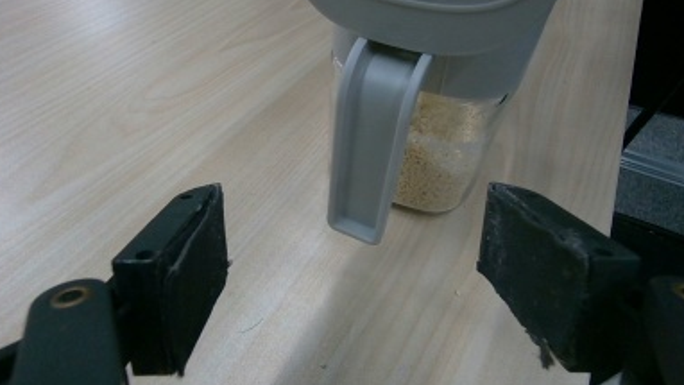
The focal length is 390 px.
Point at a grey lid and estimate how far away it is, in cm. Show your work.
Position in the image: (443, 9)
Opposite edges: (319, 9), (548, 9)
Span in the image = 548 - 319 = 229 px
Actual span: about 5.9 cm
Distance from the camera = focal length * actual span / span in the image = 390 * 5.9 / 229 = 10.0 cm
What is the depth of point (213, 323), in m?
0.150
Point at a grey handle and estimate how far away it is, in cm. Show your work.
Position in the image: (385, 70)
Opposite edges: (336, 131), (403, 150)
Span in the image = sqrt((403 - 336)^2 + (150 - 131)^2) = 70 px
Actual span: about 2.1 cm
Distance from the camera = focal length * actual span / span in the image = 390 * 2.1 / 70 = 11.7 cm
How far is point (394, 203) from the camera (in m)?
0.189
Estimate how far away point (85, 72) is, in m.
0.262
